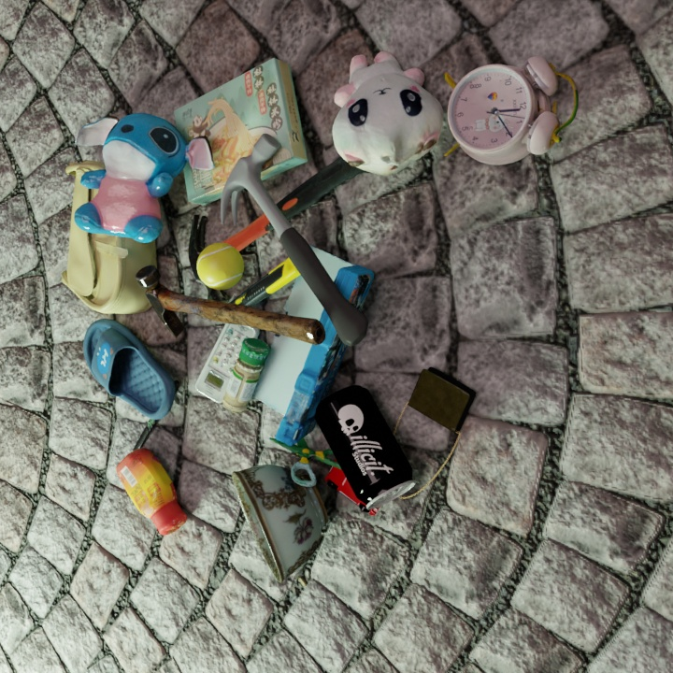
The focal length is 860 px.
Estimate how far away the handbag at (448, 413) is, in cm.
110.6
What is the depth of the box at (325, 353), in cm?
115.1
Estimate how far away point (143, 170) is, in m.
1.163
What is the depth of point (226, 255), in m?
1.177
